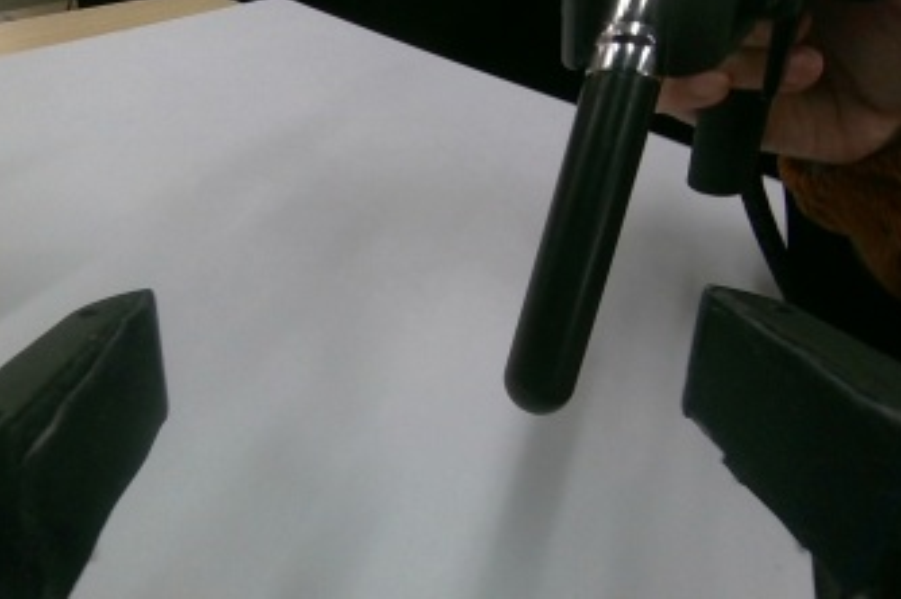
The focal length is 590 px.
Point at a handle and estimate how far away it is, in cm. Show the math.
Location: (619, 93)
Edge pixels: (531, 412), (626, 71)
Apparent size = √((626 - 531)² + (412 - 71)²) = 354 px
Actual size ≈ 7.6 cm
Distance from the camera = focal length · actual size / apparent size = 590 · 7.6 / 354 = 12.7 cm
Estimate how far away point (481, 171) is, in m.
0.387
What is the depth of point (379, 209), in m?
0.328
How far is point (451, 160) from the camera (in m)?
0.389
